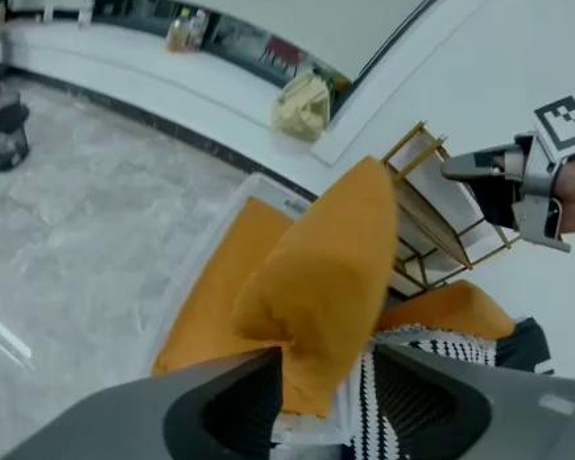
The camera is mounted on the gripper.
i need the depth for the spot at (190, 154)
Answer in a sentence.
I'd estimate 101.8 centimeters.
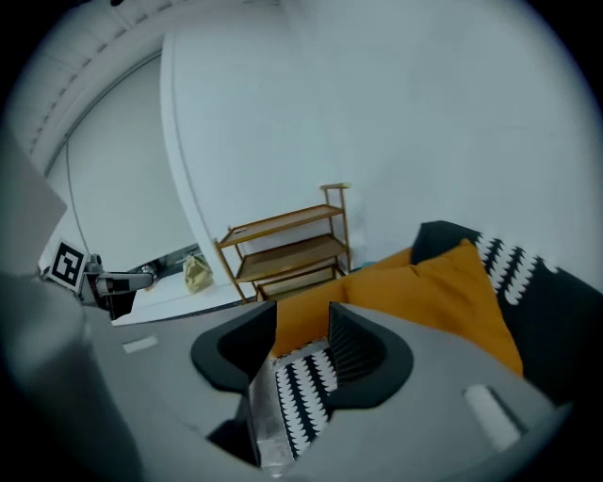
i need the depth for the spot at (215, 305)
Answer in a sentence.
I'd estimate 107.9 centimeters.
